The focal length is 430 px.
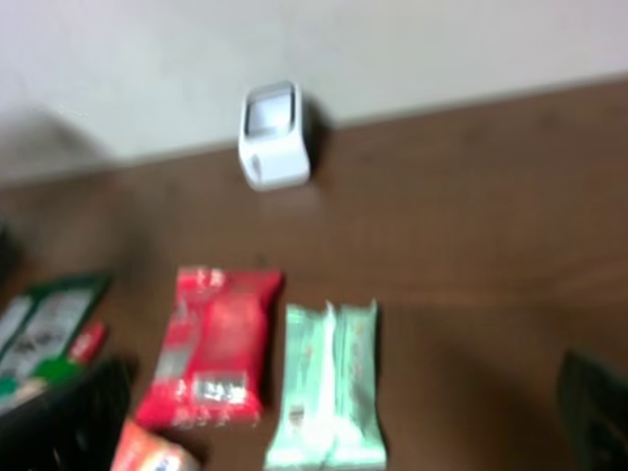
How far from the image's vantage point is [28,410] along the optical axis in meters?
0.07

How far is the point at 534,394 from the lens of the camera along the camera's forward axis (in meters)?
0.28

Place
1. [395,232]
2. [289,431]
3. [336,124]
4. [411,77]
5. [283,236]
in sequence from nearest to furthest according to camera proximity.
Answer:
1. [289,431]
2. [395,232]
3. [283,236]
4. [411,77]
5. [336,124]

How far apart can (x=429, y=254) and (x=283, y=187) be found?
0.24m

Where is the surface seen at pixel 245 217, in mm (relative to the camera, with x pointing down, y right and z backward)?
(-22, -86, -545)

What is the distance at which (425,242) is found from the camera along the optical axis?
417 mm

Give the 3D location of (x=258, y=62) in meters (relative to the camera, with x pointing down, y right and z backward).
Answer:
(-0.247, -0.078, -0.606)

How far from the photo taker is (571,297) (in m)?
0.33

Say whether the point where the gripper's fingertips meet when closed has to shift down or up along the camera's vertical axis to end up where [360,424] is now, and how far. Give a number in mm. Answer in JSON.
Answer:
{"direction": "down", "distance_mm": 93}

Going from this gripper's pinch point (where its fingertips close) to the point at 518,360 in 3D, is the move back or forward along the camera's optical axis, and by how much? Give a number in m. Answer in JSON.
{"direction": "forward", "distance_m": 0.209}

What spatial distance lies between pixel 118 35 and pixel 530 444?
69.3 cm

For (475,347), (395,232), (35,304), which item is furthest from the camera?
(35,304)

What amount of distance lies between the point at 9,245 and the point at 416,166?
60.8 cm

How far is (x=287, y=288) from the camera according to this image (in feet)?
1.41

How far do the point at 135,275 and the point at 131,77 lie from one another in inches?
12.89

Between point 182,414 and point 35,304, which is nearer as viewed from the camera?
point 182,414

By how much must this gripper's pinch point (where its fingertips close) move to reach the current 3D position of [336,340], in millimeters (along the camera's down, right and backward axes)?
(48, 14, -240)

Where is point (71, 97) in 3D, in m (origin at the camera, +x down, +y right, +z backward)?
(-0.227, -0.397, -0.712)

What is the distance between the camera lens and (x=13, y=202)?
2.683 feet

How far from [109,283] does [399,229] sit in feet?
1.18

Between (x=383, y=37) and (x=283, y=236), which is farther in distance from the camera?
(x=383, y=37)

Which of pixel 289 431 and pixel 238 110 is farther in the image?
pixel 238 110

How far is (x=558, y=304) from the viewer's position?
1.065 ft

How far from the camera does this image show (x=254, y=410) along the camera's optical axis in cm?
32.2

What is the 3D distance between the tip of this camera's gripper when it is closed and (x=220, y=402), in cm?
26.1

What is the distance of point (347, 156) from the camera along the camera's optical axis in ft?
1.88

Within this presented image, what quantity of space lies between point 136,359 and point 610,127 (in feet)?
1.84
